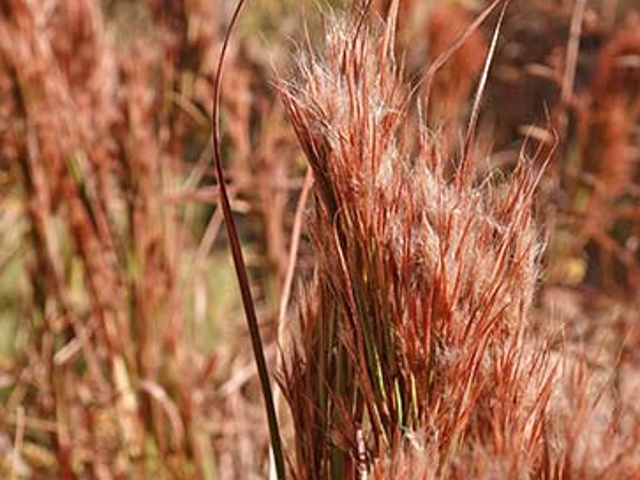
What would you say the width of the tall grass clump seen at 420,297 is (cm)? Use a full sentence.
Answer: The tall grass clump seen at 420,297 measures 11.5 cm across.
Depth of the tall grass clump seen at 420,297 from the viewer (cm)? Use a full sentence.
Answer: The range from the camera to the tall grass clump seen at 420,297 is 63.3 cm.
